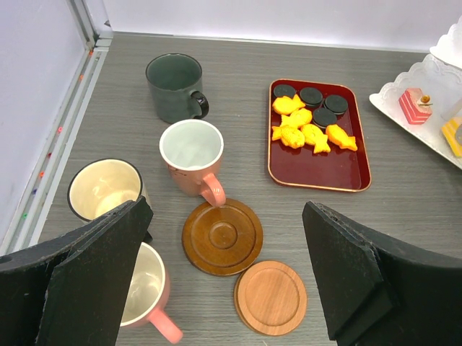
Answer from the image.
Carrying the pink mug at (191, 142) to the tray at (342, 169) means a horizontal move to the right in the frame.
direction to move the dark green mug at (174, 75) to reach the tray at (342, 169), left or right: right
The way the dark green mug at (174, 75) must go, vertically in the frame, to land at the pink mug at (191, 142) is down.
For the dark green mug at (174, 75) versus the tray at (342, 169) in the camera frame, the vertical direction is up.
